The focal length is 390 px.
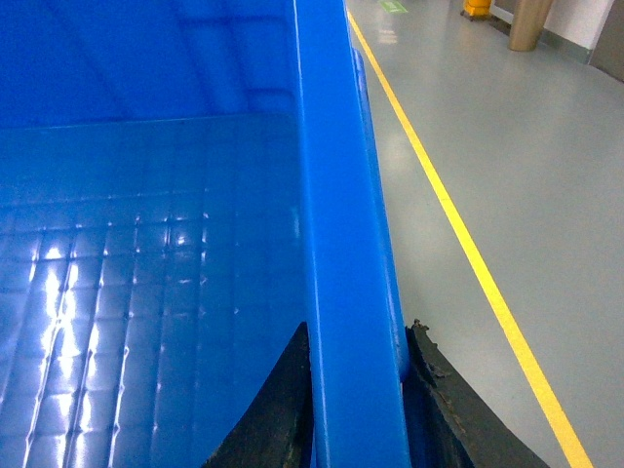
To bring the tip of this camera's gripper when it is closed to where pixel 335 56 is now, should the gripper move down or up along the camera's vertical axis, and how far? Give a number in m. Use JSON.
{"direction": "up", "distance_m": 0.067}

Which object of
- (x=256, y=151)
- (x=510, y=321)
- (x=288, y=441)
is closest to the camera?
(x=288, y=441)

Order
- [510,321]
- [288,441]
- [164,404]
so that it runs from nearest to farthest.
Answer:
[288,441], [164,404], [510,321]

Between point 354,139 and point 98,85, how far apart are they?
233 millimetres

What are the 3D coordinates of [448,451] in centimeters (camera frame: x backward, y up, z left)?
(-6.3, -3.4, -2.1)

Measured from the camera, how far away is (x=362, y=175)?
8.5 cm

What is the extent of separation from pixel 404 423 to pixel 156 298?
7.98 inches

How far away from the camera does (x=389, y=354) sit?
0.070m

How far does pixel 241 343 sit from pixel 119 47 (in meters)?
0.186

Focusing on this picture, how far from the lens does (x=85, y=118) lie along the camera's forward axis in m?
0.275

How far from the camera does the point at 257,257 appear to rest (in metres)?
0.243

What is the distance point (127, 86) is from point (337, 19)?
195mm

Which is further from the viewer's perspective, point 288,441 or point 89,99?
point 89,99

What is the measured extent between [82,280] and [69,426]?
84 millimetres

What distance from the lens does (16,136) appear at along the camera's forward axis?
279mm

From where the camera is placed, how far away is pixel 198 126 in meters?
0.279

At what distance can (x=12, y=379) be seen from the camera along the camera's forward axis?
0.217 metres

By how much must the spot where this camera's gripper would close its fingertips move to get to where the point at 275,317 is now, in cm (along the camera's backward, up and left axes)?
(-12.6, -2.1, 3.5)

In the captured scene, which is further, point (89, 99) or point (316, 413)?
point (89, 99)

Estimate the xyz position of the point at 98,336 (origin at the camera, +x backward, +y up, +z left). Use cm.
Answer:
(-22.6, -5.5, 12.9)

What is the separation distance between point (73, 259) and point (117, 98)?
0.363 ft

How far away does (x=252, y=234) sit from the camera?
0.819ft

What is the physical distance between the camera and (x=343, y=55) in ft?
0.309

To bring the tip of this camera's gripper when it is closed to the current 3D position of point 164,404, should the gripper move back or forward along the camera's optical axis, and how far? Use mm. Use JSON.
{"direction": "forward", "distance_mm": 108}

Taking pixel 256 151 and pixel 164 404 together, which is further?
pixel 256 151

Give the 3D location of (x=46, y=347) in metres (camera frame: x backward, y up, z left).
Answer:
(-0.224, -0.061, 0.158)

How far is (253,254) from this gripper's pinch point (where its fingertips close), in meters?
0.152
